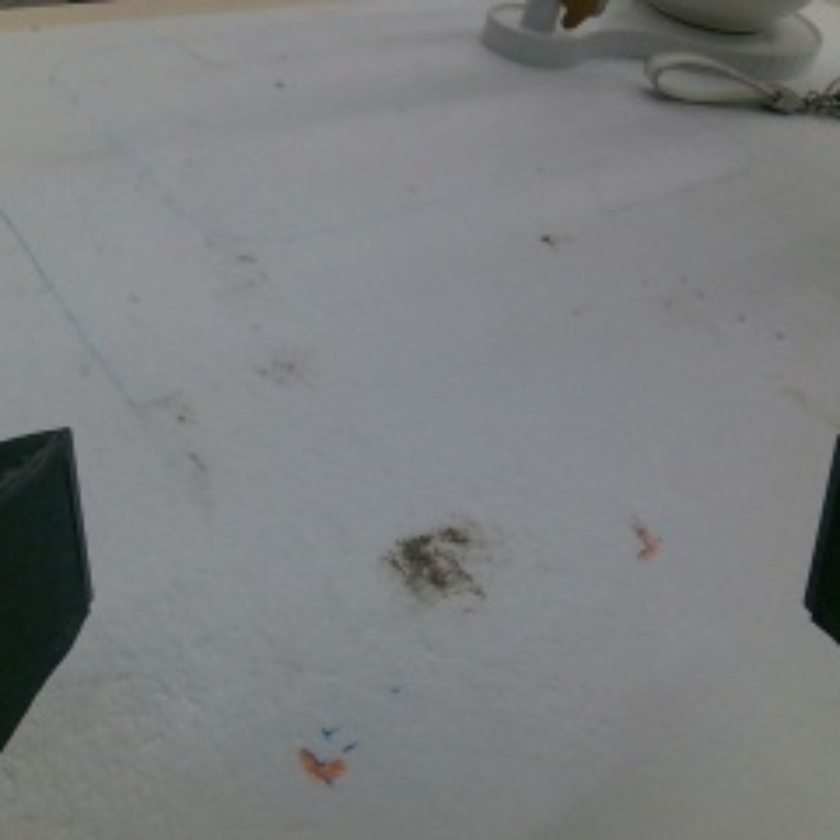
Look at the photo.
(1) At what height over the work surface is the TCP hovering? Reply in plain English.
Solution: The tool tip's height over the work surface is 6.5 cm.
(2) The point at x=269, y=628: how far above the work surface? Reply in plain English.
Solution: Relative to the work surface, the height of the point at x=269, y=628 is 0.0 cm.
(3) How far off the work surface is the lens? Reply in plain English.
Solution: The lens's height over the work surface is 14.7 cm.
